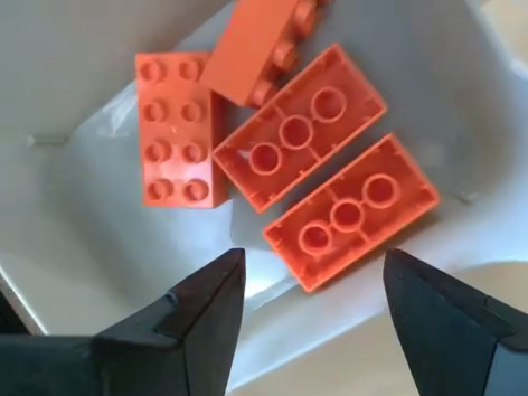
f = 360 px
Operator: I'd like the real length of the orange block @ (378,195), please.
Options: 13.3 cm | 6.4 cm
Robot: 6.4 cm
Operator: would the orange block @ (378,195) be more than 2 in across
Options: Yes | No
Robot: No
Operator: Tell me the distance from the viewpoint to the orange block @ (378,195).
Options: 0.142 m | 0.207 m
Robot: 0.142 m
